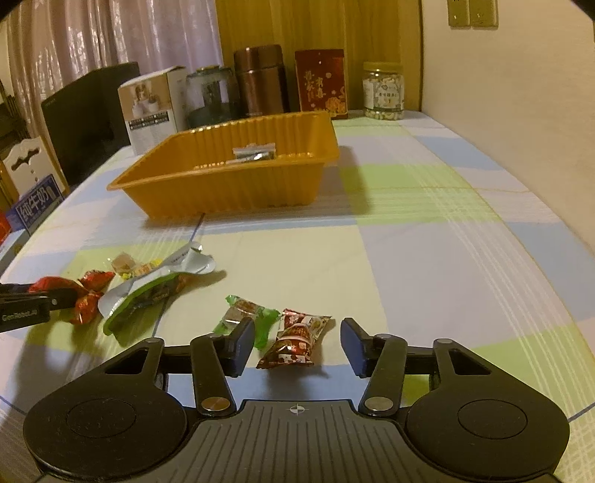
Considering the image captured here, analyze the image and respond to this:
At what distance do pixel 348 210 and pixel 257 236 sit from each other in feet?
0.327

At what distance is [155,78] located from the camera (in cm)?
44.4

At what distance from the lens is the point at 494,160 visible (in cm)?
38.7

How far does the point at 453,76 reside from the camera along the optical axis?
438 mm

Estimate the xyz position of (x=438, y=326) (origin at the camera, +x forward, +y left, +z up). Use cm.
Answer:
(17.1, -9.7, -4.8)

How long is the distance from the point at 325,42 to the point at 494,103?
0.414 metres

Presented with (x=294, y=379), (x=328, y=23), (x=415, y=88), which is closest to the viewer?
(x=294, y=379)

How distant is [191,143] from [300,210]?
0.861 ft

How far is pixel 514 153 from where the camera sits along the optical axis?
326mm

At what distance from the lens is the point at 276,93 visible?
0.532 m

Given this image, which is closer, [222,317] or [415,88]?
[222,317]

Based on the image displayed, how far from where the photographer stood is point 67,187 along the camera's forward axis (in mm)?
783

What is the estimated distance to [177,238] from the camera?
0.286m

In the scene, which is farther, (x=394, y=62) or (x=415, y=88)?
(x=415, y=88)

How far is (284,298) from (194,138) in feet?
1.157

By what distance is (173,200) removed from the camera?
0.294m

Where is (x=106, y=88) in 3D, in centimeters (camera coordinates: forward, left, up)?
(59.9, 60.2, 53.0)

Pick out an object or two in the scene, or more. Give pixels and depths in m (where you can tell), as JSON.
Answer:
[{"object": "green candy", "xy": [244, 312]}, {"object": "desk", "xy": [427, 267], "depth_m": 0.213}, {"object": "red-white candy", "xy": [295, 343], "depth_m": 0.161}]
